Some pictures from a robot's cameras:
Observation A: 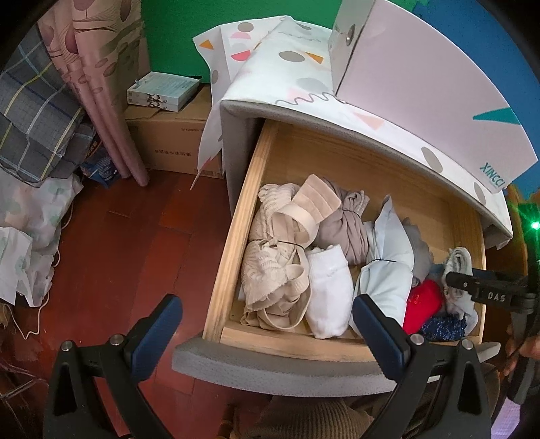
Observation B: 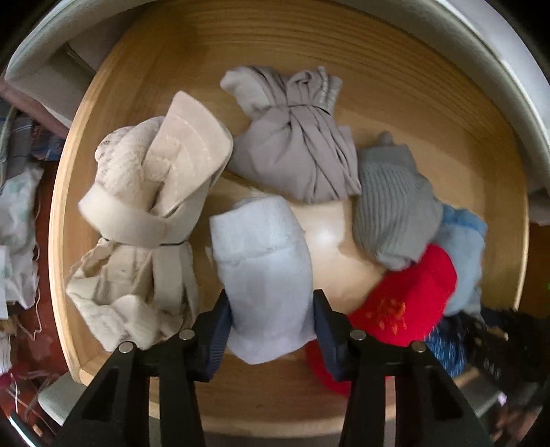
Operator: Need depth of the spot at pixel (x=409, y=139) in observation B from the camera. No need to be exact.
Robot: 15 centimeters
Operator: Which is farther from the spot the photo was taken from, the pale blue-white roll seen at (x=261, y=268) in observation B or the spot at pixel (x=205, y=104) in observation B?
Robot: The spot at pixel (x=205, y=104) in observation B
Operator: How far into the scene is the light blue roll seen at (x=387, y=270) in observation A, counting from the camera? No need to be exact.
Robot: 19 centimeters
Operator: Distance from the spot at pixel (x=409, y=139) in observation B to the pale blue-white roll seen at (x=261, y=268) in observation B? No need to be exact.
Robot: 18 centimeters
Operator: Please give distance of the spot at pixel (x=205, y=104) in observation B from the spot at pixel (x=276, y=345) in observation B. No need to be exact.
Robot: 18 centimeters
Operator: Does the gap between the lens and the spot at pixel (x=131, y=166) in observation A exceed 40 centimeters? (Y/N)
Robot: Y
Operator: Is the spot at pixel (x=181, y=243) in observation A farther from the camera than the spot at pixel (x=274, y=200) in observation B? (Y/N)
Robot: Y
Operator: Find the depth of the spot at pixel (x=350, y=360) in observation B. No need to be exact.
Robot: 7 centimeters
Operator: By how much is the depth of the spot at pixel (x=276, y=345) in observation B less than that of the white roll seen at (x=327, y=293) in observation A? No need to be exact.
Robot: 10 centimeters
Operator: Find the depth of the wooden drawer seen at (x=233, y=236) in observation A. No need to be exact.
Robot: 18 centimeters
